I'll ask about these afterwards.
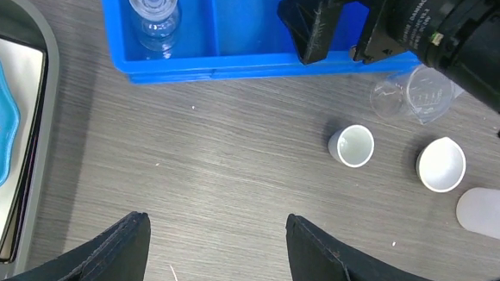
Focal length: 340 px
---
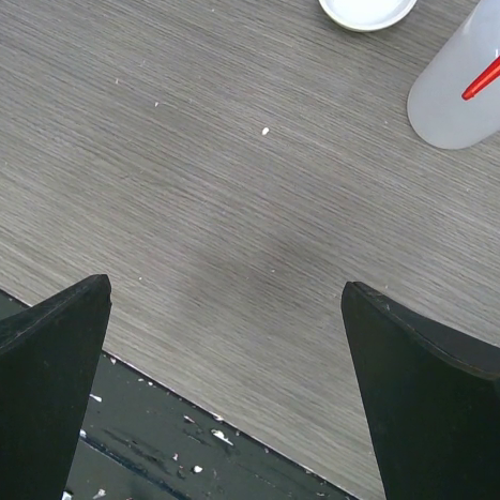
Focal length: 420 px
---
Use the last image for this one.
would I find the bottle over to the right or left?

right

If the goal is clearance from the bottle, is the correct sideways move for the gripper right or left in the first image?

left

